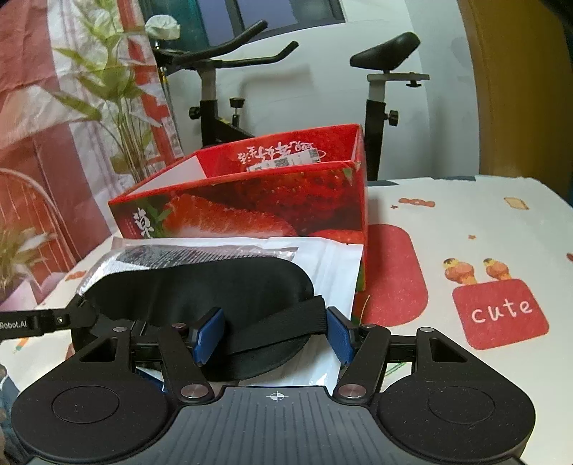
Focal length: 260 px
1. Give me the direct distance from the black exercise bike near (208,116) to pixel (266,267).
89.8 cm
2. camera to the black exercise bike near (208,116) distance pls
87.4 cm
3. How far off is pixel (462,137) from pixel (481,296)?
63.3 cm
